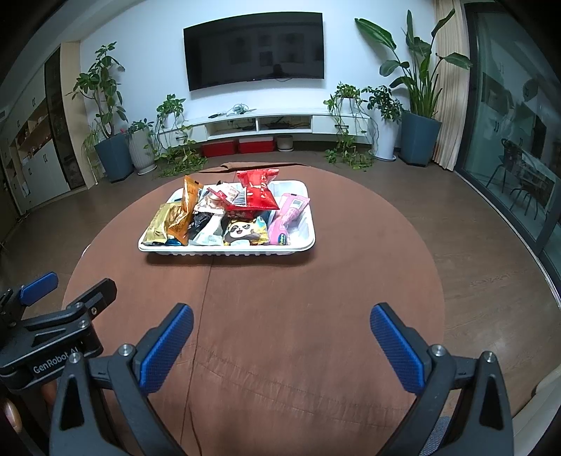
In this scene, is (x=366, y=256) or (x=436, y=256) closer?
(x=366, y=256)

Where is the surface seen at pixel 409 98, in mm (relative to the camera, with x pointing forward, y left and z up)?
(1611, -1381, 1549)

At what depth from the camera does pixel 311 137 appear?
1936 millimetres

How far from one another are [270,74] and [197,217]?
2.034m

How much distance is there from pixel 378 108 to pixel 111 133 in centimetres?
283.1

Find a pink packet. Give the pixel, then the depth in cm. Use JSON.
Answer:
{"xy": [285, 217], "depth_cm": 34.4}

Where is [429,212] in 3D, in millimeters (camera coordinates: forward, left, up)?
(1230, -1038, 215)

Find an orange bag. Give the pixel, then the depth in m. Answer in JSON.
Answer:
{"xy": [184, 206], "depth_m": 0.336}

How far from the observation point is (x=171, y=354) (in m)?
0.076

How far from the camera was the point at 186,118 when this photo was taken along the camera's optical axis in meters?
1.834

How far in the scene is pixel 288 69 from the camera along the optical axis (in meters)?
1.581

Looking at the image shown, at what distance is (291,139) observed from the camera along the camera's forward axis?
1951 millimetres

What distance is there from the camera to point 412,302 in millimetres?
242

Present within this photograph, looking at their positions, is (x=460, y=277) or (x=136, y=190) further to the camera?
(x=136, y=190)

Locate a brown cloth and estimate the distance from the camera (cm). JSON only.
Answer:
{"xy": [281, 298], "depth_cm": 26.7}

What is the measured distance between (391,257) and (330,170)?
4.932 feet

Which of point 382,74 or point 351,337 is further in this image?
point 382,74

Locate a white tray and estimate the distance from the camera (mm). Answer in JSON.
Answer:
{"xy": [304, 242], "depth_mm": 306}

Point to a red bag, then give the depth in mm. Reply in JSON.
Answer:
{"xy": [256, 191], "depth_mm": 341}

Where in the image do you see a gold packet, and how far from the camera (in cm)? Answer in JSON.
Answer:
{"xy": [159, 224], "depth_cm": 32.0}

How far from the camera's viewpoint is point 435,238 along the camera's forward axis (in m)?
1.032

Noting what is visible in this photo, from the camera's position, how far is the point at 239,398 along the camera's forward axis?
0.173 m

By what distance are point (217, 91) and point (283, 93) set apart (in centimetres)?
66.4
